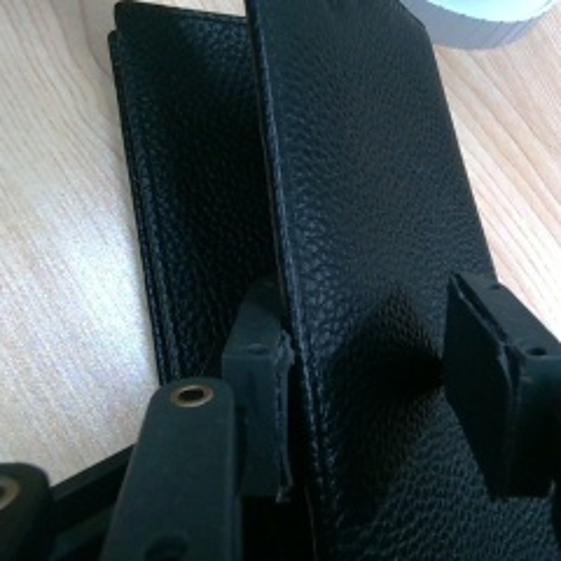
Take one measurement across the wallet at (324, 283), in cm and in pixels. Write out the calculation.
True size ≈ 8.7 cm
Opposite edges: (152, 324), (484, 246)
Size in the image = √((484 - 152)² + (324 - 246)²) = 341 px
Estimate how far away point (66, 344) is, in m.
0.108
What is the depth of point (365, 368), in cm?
8.6
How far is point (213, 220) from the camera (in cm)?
10.8
